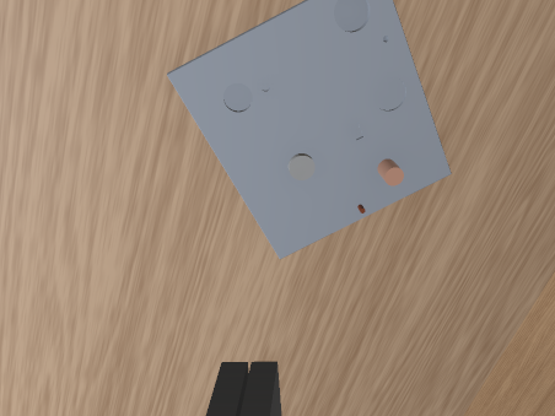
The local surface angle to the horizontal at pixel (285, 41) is 0 degrees.
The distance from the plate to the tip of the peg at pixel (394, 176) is 25 millimetres.
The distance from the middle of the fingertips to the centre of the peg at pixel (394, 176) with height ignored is 176 millimetres.
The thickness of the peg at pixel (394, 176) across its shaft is 20 millimetres.
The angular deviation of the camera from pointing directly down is 26 degrees.
